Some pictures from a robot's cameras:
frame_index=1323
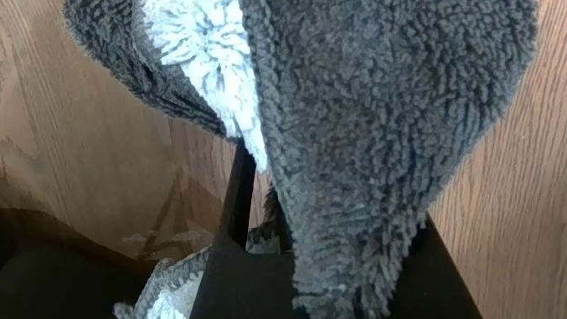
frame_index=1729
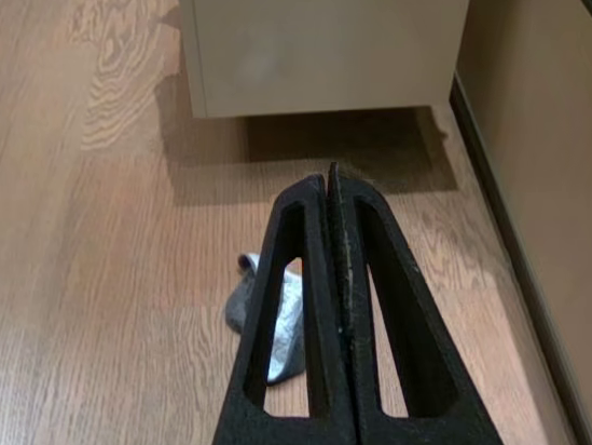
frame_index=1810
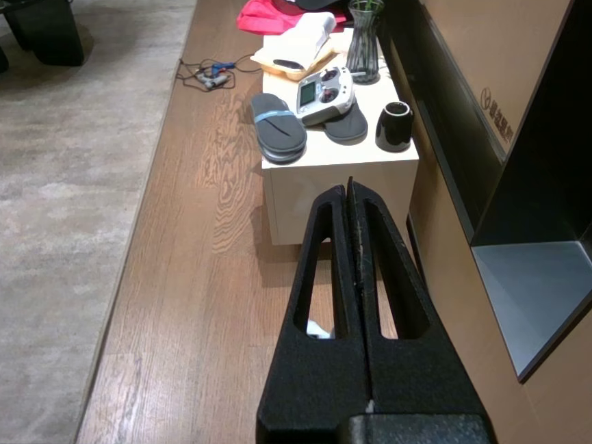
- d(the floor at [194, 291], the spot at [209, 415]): 14 inches
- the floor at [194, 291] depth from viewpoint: 51 inches
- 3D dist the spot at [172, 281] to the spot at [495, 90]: 39 inches
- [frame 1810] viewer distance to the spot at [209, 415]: 42 inches
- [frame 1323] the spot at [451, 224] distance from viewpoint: 22 inches
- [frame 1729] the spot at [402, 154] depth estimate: 45 inches
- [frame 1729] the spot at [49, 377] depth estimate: 33 inches
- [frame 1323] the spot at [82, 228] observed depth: 22 inches
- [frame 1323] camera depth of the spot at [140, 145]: 20 inches
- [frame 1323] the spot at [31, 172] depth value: 20 inches
